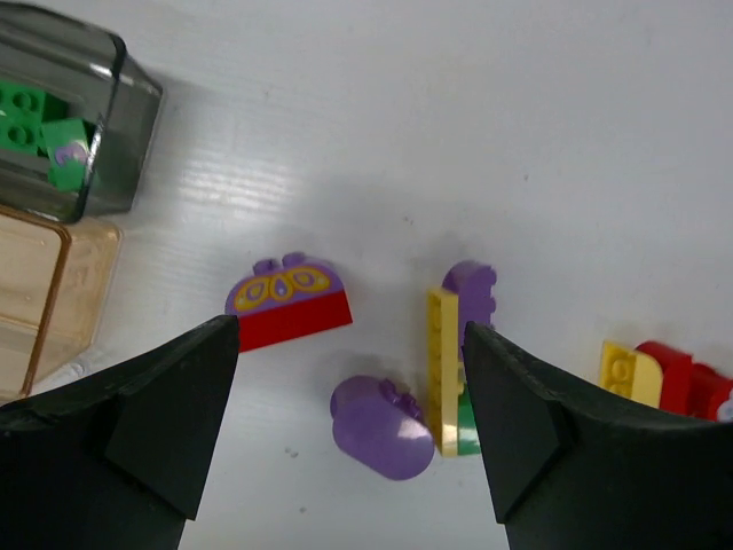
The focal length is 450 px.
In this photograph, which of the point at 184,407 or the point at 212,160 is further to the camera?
the point at 212,160

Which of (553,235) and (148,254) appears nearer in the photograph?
(148,254)

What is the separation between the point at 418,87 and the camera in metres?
0.259

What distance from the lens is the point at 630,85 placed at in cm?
27.5

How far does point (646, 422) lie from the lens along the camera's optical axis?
0.065m

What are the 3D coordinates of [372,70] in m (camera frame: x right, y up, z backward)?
(0.004, 0.118, -0.254)

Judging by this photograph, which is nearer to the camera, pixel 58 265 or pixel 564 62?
pixel 58 265

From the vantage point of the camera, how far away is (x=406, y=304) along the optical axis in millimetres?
276

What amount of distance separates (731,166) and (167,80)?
0.351 metres

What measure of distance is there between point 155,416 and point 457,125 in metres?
0.231

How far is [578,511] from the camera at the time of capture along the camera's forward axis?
0.069 m

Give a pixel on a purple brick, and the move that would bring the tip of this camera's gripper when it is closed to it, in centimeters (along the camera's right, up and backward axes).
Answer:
[470, 287], offset (6.3, 1.2, -9.9)

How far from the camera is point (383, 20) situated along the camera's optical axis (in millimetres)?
251

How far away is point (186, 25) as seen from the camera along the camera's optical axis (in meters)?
0.239

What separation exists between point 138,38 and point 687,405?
1.299 ft

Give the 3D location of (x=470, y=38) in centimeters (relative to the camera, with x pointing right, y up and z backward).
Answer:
(6.0, 13.9, -25.8)

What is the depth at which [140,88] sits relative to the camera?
21.1cm

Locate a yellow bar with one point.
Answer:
(444, 367)

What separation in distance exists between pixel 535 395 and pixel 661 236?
0.267m
